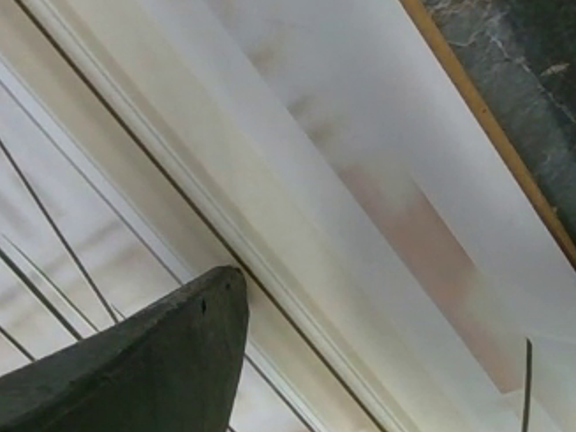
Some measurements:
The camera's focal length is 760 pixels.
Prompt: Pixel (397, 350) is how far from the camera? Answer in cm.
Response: 15.9 cm

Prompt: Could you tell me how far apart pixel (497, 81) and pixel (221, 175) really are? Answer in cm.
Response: 5.5 cm

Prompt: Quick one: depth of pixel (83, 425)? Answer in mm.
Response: 91 mm

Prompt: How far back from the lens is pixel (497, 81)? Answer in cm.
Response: 13.1 cm

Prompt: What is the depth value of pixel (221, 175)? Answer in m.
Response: 0.151 m

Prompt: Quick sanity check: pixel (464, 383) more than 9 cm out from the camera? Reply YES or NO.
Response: YES

